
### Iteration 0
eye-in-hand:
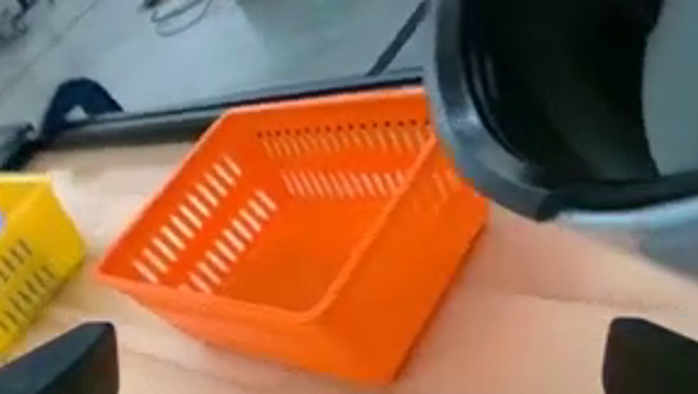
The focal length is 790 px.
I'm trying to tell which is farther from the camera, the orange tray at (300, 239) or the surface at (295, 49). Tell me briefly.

The surface at (295, 49), it's more distant.

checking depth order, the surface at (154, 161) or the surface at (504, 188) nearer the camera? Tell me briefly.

Pretty sure it's the surface at (504, 188).

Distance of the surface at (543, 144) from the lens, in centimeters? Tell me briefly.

It's 10.8 centimeters away.

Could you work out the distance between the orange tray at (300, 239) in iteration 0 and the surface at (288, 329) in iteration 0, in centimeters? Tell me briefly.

They're about 11.9 centimeters apart.

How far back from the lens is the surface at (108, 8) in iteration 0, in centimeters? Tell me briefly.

It's about 449.8 centimeters away.


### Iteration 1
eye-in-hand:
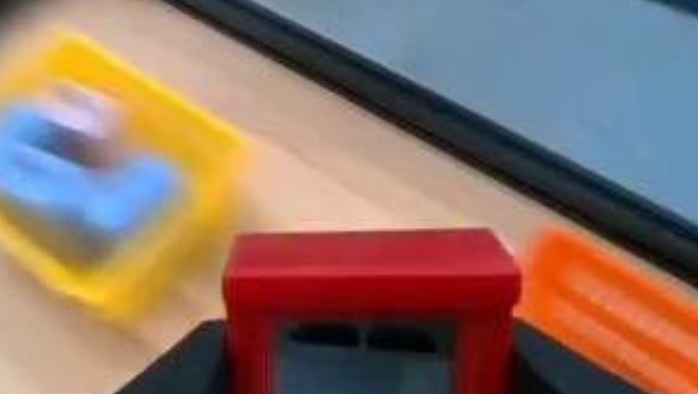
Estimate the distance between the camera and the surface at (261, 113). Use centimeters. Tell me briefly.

I'd estimate 47.6 centimeters.

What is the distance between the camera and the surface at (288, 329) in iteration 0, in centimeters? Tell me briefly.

Approximately 25.9 centimeters.

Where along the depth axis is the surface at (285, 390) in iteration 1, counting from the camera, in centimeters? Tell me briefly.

9.2 centimeters or so.


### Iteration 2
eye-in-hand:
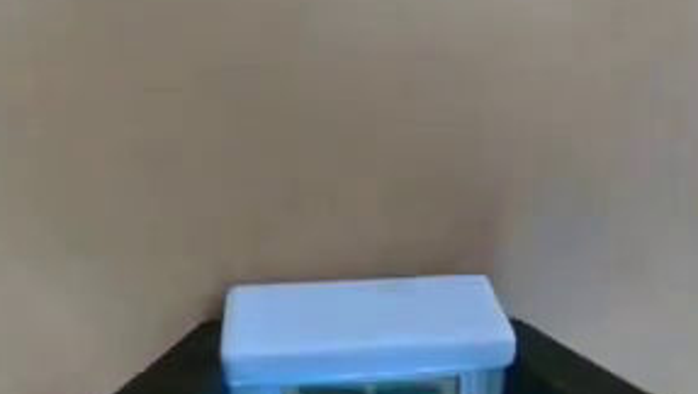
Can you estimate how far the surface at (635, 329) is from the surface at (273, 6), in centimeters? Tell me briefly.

I get 7.2 centimeters.

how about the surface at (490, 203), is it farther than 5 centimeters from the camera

yes


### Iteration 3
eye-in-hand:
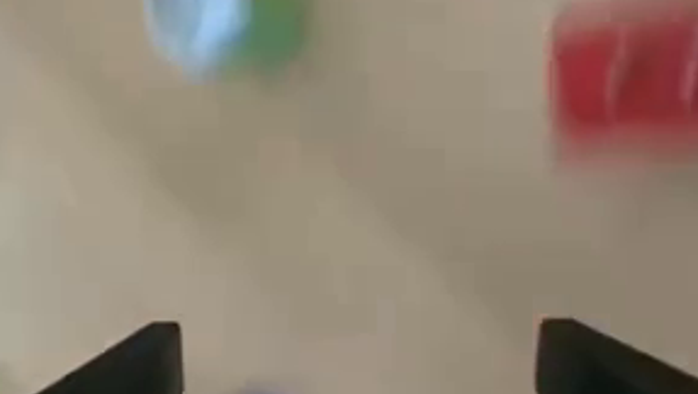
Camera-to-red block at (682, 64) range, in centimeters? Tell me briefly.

Roughly 15.2 centimeters from the viewpoint.

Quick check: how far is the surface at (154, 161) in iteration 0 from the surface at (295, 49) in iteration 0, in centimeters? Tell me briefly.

Around 242.9 centimeters, point to point.

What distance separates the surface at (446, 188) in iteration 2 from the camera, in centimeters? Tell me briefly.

Roughly 10.6 centimeters from the viewpoint.

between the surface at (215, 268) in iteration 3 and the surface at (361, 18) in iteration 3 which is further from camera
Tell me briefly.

The surface at (215, 268) in iteration 3, I'd say.

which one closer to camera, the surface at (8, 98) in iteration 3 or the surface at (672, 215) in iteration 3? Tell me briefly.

The surface at (672, 215) in iteration 3 is closer.

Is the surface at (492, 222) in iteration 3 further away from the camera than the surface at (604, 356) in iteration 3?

yes

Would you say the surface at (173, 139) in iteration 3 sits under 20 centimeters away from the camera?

no

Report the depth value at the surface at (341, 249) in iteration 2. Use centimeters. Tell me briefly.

10.7 centimeters from the camera.

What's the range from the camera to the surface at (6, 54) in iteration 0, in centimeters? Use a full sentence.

The camera is 453.5 centimeters from the surface at (6, 54) in iteration 0.

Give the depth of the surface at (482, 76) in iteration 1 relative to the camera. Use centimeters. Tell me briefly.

Roughly 167.6 centimeters from the viewpoint.

